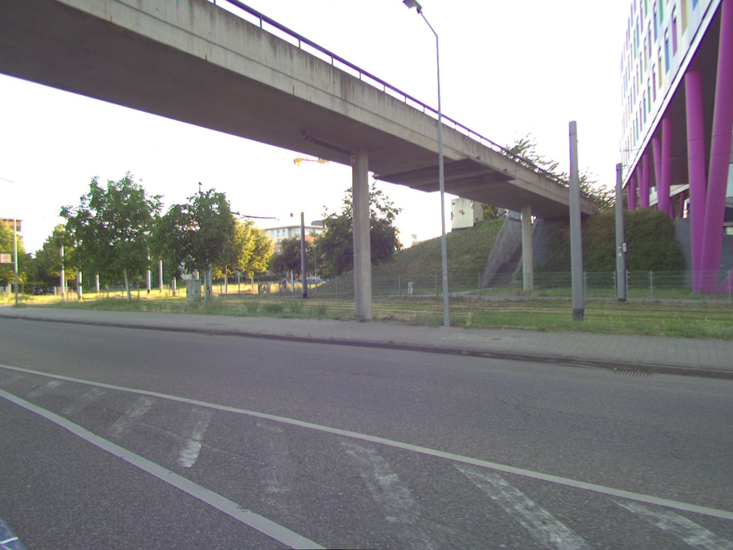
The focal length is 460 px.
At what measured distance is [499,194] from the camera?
2656 centimetres

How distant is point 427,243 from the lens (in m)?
45.8

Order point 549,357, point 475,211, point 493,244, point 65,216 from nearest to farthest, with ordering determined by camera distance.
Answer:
point 549,357
point 65,216
point 493,244
point 475,211

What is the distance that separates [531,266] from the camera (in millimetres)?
31059

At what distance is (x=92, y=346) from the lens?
414 inches

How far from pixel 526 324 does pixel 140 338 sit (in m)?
10.6

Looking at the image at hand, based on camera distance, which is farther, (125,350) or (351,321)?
(351,321)

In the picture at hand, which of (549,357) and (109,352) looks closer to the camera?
(549,357)

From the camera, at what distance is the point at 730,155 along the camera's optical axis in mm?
21404

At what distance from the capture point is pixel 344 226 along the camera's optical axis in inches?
1319

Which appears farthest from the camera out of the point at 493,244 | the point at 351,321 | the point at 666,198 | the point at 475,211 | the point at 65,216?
the point at 475,211

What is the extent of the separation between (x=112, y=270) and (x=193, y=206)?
31.2ft

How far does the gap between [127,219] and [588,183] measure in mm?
56619

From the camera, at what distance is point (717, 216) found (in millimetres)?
22522

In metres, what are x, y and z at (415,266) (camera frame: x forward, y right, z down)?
(42.46, 4.43, -0.73)

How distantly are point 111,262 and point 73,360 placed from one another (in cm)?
2116

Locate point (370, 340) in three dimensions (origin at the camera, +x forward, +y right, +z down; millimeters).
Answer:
(11030, 81, 1522)

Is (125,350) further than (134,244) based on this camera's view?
No

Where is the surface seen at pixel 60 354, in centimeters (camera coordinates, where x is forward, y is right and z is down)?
(916, -642, 163)

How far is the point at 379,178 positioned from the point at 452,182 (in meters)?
4.00

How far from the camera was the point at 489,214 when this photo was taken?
55714mm

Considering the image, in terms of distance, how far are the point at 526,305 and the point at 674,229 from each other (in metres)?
18.0

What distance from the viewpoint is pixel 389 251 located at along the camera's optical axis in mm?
32454
